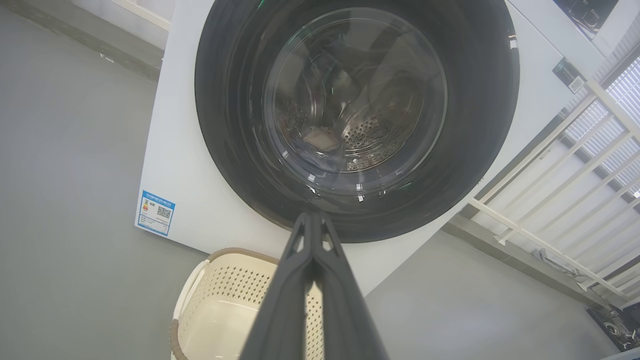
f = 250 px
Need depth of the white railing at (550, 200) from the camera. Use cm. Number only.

146.8

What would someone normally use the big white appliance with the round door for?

It is normally used for washing clothes.

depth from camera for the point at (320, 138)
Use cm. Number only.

44.8

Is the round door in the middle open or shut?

It looks shut.

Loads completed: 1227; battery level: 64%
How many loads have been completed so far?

1227 loads have been completed.

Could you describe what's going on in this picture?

A white front-loading washing machine with a large dark round door stands on a grey floor, with a cream perforated basket in front of it. A dark two-fingered gripper reaches in from the bottom of the view, and there are white railings off to the right.

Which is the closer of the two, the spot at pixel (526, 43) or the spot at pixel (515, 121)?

spot at pixel (526, 43)

